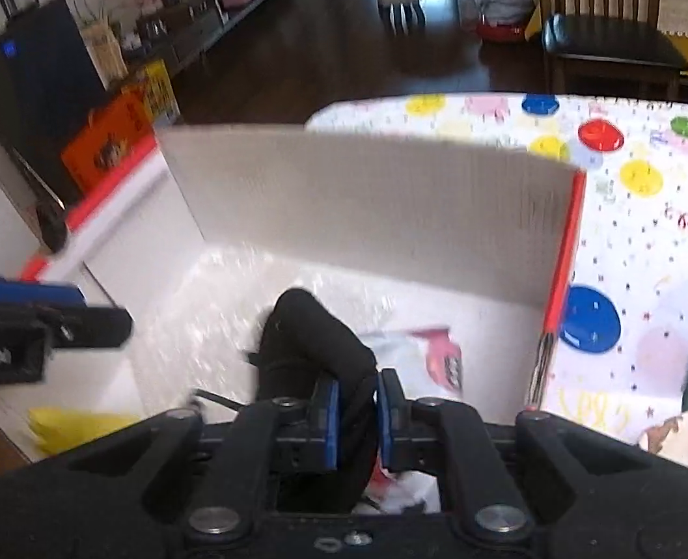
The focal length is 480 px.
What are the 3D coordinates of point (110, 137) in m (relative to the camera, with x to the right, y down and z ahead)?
(-1.033, -0.619, 1.911)

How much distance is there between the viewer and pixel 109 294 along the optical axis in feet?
0.992

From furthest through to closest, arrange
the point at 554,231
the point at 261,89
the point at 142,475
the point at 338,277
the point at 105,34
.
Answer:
the point at 261,89, the point at 105,34, the point at 338,277, the point at 554,231, the point at 142,475

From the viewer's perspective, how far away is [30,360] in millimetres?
123

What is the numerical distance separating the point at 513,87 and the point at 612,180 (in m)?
1.754

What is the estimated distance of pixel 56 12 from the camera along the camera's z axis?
5.152 ft

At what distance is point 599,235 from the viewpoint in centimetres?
30.8

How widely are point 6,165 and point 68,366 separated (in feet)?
6.970

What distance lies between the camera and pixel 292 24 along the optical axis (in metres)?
3.003

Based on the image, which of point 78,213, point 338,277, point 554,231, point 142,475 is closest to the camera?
point 142,475

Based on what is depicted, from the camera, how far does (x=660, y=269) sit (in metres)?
0.276

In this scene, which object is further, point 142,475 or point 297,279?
point 297,279

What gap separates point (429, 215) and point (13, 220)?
189.3 centimetres

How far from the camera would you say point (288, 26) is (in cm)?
299.3

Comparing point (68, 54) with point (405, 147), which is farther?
point (68, 54)

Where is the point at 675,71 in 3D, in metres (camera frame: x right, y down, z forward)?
(0.913, -0.570, 1.021)

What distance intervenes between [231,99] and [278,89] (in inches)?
10.32

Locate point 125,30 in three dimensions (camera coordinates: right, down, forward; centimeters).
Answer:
(-129.3, -145.0, 238.0)

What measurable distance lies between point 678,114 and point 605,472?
1.519 ft

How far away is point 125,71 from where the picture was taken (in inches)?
82.46

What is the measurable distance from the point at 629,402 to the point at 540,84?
1.933 metres

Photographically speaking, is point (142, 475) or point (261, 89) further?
point (261, 89)

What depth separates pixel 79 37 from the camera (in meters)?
1.721
